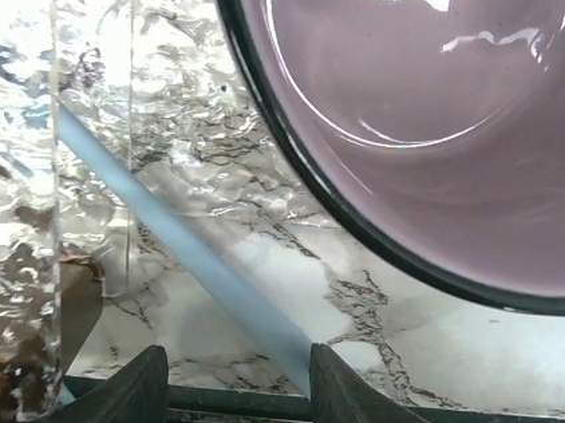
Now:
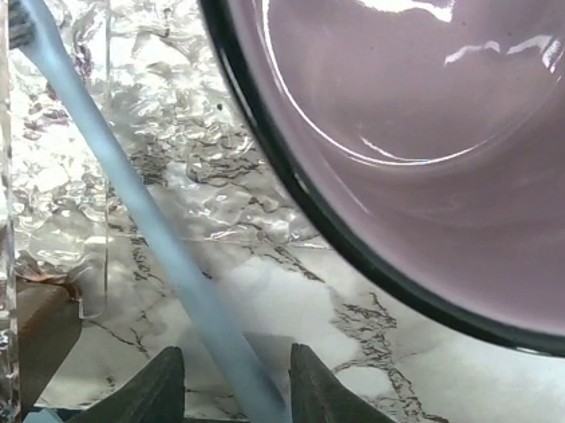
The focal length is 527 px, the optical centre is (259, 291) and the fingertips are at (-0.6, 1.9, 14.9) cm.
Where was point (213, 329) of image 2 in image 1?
[216, 302]
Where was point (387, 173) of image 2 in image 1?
[383, 155]
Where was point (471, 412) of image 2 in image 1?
[457, 387]
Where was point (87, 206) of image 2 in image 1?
[111, 191]
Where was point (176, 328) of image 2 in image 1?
[178, 300]
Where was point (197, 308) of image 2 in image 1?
[202, 283]
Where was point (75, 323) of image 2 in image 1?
[98, 301]
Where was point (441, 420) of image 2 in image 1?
[427, 394]
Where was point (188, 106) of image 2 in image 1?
[193, 87]
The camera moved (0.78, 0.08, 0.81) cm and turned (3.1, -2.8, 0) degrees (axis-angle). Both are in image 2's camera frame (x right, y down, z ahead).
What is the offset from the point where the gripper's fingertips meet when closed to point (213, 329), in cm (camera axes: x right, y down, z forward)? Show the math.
In image 1: (216, 302)
Lens distortion: small
Corrected for the turn = (216, 302) rotated by (-3.1, 2.8, 0) degrees = (242, 331)
Parallax in x = 242 - 213 = 29 px
Pixels from centre = 242 - 259 = -17 px
Depth = (focal length * move right - pixels from centre * move ahead) / parallax = (527 * 0.78 - (-17) * 0.81) / 29 = (411.06 - (-13.77)) / 29 = 424.83 / 29 = 14.6 cm
Right of the camera = (x - centre x) * depth / focal length = (213 - 259) * 14.6 / 527 = -1.3 cm
Down from the camera = (y - centre y) * depth / focal length = (329 - 291) * 14.6 / 527 = 1.1 cm
Offset = (right, down, depth) - fingertips = (-1.3, 1.1, 14.6) - (-0.6, 1.9, 14.9) = (-0.7, -0.8, -0.3) cm
Would closing now pinch that exact spot? maybe
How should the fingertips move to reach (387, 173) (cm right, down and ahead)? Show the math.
In image 1: (383, 155)
Lens distortion: small
Corrected for the turn = (383, 155) rotated by (-3.1, 2.8, 0) degrees = (409, 184)
Parallax in x = 409 - 387 = 22 px
Pixels from centre = 409 - 259 = 150 px
Depth = (focal length * move right - pixels from centre * move ahead) / parallax = (527 * 0.78 - 150 * 0.81) / 22 = (411.06 - 121.5) / 22 = 289.56 / 22 = 13.2 cm
Right of the camera = (x - centre x) * depth / focal length = (387 - 259) * 13.2 / 527 = 3.2 cm
Down from the camera = (y - centre y) * depth / focal length = (173 - 291) * 13.2 / 527 = -3.0 cm
Offset = (right, down, depth) - fingertips = (3.2, -3.0, 13.2) - (-0.6, 1.9, 14.9) = (3.8, -4.9, -1.7) cm
Would closing now pinch that exact spot? no
